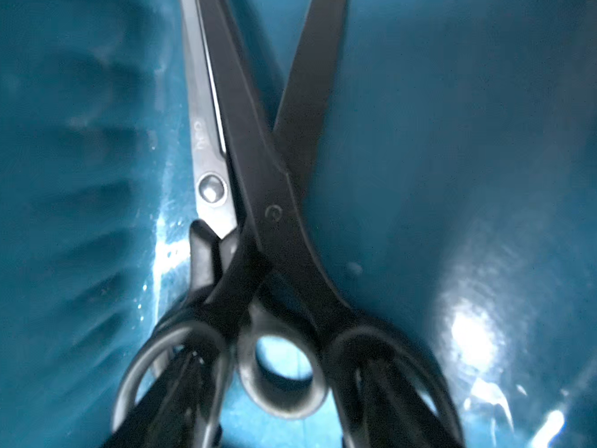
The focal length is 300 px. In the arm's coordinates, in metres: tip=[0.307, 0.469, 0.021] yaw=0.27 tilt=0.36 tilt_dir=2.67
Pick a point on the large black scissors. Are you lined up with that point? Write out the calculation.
Large black scissors: at (378, 374)
Spot straight below the gripper: (275, 347)
Error right in the picture ≈ 0.032 m
Error up in the picture ≈ 0.009 m (measured parallel to the ground, though from here the point appears below the landing spot)
Picture right, in the arm's axes = (cos(yaw), sin(yaw)) = (cos(0.27), sin(0.27)) = (0.964, 0.267)
Picture up, in the arm's axes = (-sin(yaw), cos(yaw)) = (-0.267, 0.964)
Move = error right × picture right + error up × picture up = 0.032 × (0.964, 0.267) + 0.009 × (-0.267, 0.964) = (0.028, 0.017) m
Target = tip + move = (0.307, 0.469) + (0.028, 0.017) = (0.335, 0.486) m
Distance to move = √(0.028² + 0.017²) = 0.033 m
Lined up (within 0.02 m)? 0.033 ≥ 0.02, so no
